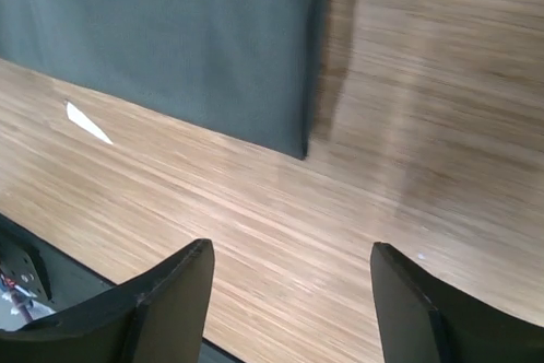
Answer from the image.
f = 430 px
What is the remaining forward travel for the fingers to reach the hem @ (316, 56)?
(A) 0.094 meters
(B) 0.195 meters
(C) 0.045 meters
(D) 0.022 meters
C
